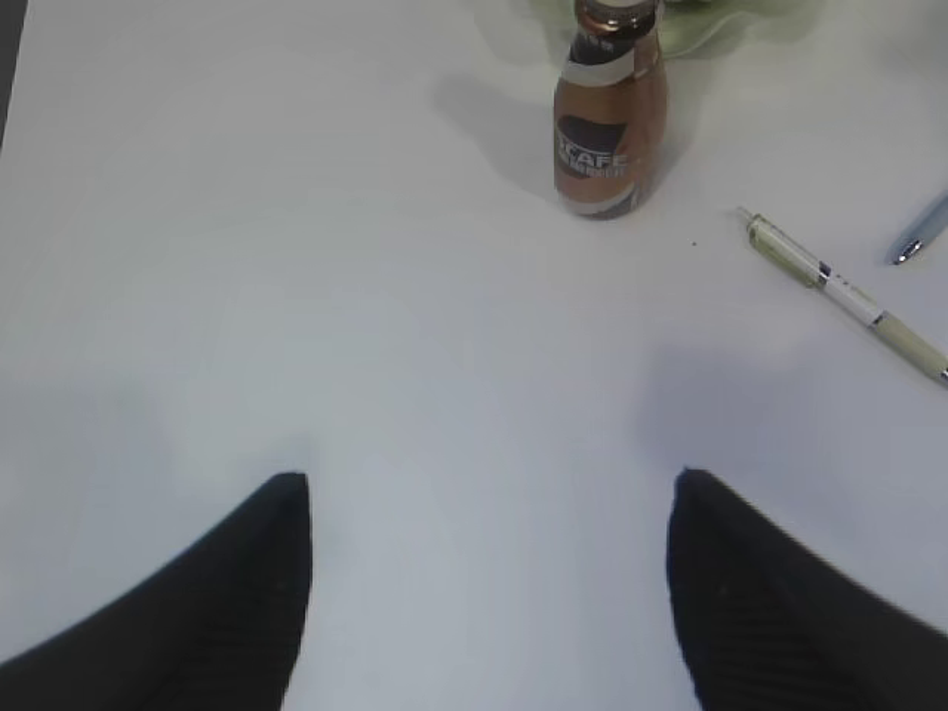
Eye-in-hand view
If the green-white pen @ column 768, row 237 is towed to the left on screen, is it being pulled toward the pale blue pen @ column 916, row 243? no
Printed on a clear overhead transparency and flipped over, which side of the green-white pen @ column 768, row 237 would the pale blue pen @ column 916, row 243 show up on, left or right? left
